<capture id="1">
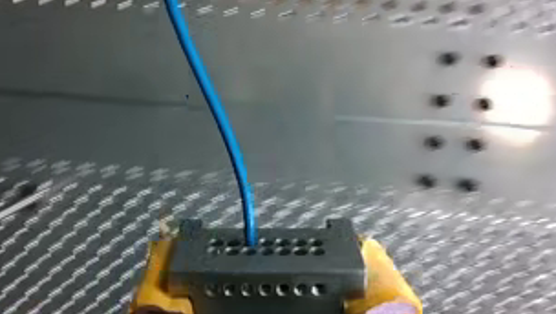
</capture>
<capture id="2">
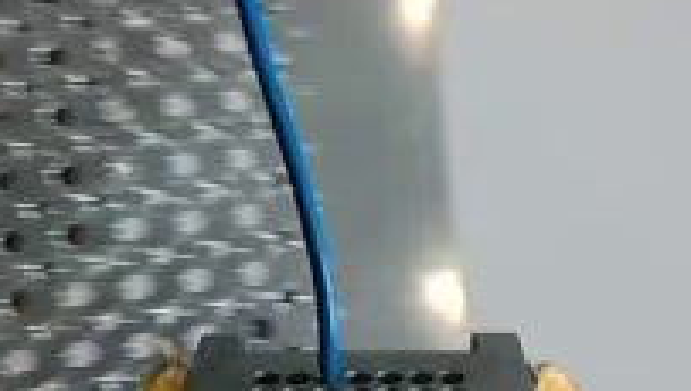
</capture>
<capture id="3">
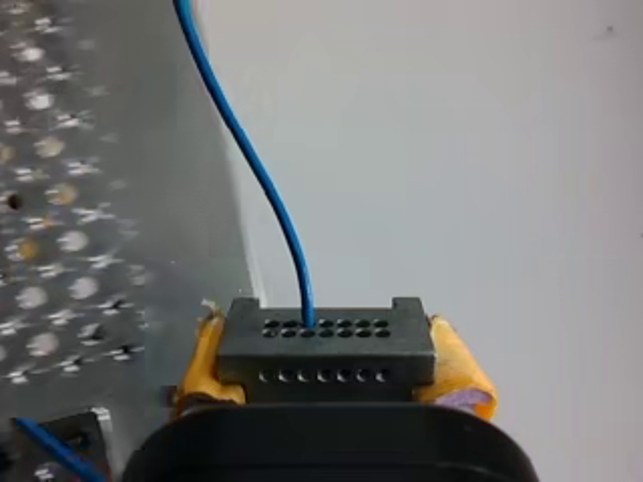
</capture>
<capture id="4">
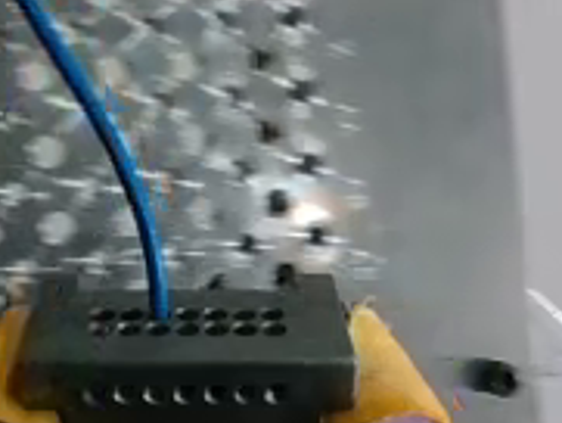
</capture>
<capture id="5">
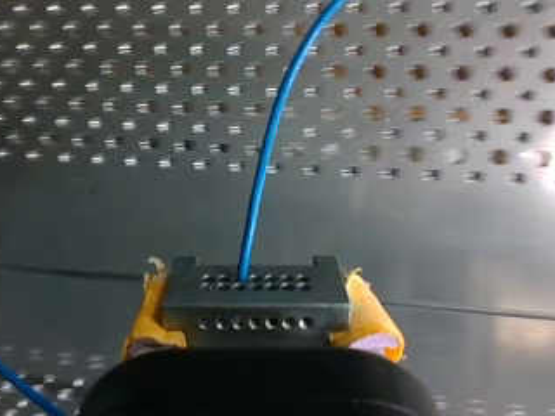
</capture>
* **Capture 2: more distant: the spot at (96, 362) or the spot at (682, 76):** the spot at (682, 76)
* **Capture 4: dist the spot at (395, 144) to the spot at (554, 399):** 100 mm
